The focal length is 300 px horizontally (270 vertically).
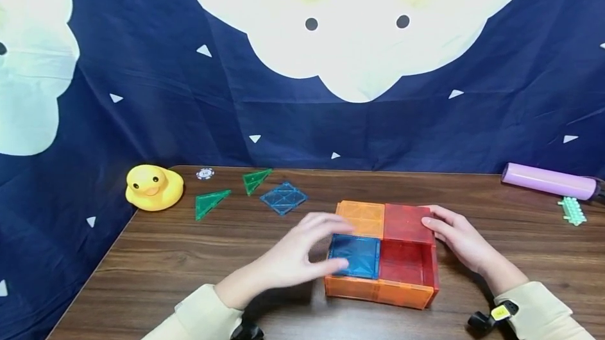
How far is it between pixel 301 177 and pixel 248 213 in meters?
0.16

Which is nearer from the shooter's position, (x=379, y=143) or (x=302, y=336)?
(x=302, y=336)

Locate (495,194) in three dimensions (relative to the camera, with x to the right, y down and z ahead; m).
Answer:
(0.413, 0.058, 0.605)

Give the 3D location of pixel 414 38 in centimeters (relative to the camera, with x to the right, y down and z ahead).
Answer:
(17.2, -22.1, 45.9)

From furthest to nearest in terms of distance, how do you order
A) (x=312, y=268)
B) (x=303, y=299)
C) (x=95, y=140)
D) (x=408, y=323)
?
(x=95, y=140) → (x=303, y=299) → (x=408, y=323) → (x=312, y=268)

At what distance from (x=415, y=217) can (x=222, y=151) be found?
46.0 cm

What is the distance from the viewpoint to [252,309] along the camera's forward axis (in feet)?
1.55

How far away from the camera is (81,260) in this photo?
0.57 meters

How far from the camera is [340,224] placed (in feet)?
1.40

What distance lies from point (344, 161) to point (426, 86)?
25.5cm

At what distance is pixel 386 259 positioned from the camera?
1.716 ft

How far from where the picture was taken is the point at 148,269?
548 millimetres

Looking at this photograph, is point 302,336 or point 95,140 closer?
point 302,336

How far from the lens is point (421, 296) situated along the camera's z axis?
405mm

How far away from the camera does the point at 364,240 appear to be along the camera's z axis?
46.0 centimetres

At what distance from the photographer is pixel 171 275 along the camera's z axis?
0.53 m

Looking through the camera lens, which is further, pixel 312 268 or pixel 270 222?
pixel 270 222

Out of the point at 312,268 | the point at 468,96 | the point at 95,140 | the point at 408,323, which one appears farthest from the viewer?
the point at 95,140

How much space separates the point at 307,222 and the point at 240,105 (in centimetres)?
30.0

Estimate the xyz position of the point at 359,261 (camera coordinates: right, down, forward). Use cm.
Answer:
(8.3, 14.8, 42.4)

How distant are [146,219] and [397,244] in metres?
0.51

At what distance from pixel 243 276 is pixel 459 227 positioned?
1.105ft

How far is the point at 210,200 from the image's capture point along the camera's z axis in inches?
26.12
